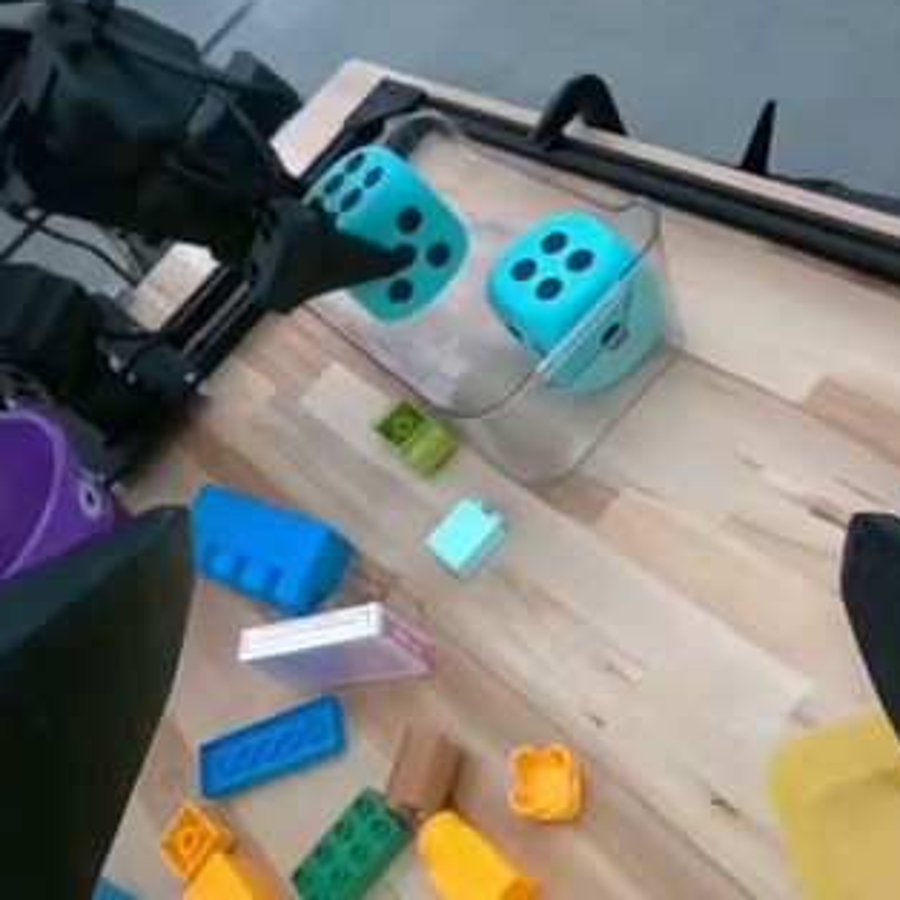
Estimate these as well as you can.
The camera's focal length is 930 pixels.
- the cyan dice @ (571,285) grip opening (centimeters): 8.6
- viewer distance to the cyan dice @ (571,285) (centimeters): 55.2
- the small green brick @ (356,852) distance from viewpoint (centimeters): 49.2
